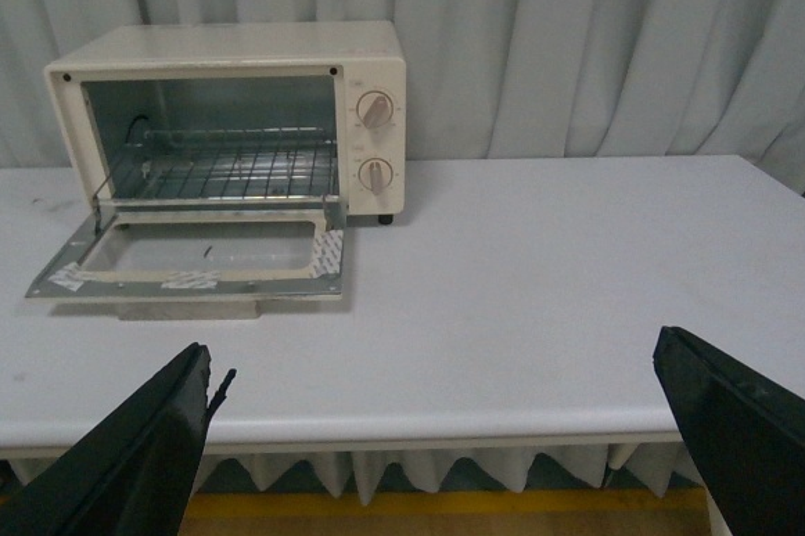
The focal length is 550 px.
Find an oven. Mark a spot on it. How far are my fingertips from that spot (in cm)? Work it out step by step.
Where the fingertips would meet: pixel (410, 346), depth: about 10.0 cm
Oven: pixel (229, 146), depth: about 75.0 cm
Ahead = object depth - fingertip depth = 75.0 - 10.0 = 65.0 cm
Right of the fingertips: about -19.5 cm
Down from the fingertips: about -12.7 cm
Total distance = sqrt(ahead^2 + right^2 + down^2) = sqrt(65.0^2 + (-19.5)^2 + (-12.7)^2) = 69.0 cm
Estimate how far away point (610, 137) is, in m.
0.77
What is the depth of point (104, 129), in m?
0.61
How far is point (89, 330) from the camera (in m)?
0.50
